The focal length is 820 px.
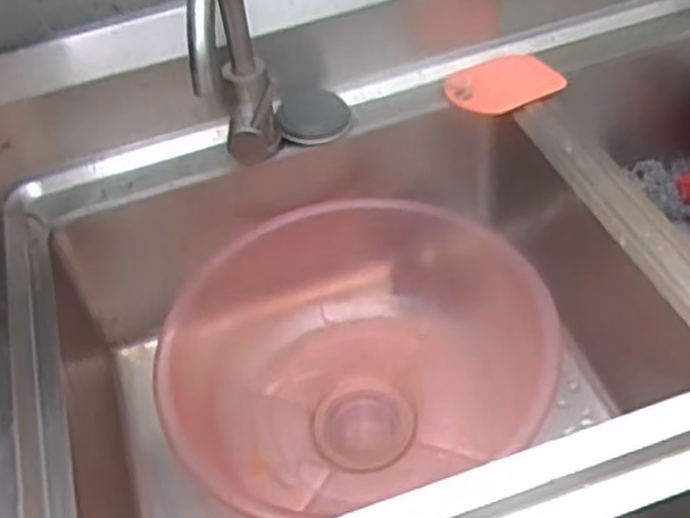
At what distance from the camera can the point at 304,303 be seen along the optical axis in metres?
0.984

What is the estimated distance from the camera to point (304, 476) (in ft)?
2.771

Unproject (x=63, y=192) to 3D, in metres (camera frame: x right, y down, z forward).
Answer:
(-0.296, -0.070, 0.849)

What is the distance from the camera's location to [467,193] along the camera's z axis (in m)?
1.005

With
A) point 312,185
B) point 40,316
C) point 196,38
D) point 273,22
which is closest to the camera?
point 196,38

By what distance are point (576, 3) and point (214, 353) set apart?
0.616 meters

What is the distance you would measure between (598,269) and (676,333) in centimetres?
13.0

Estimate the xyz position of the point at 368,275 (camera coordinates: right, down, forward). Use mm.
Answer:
(29, 20, 998)

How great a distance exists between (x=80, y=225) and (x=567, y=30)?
587mm

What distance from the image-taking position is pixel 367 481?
83.3 centimetres

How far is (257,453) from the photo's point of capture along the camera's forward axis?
857 mm

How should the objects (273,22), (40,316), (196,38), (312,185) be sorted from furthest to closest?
(312,185) → (273,22) → (40,316) → (196,38)

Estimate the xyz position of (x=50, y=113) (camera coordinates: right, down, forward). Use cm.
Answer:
(-31.2, -15.5, 85.7)

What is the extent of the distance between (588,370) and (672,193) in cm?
27.6

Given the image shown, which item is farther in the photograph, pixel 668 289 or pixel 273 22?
pixel 273 22

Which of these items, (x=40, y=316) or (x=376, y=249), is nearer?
(x=40, y=316)

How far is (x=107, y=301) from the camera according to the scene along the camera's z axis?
3.046 feet

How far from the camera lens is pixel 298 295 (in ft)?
3.218

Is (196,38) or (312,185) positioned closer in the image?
(196,38)

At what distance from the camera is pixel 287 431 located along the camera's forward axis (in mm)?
881

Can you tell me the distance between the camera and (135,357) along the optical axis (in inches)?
37.77

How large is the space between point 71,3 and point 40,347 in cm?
35.7

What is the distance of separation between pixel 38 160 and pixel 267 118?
0.858ft
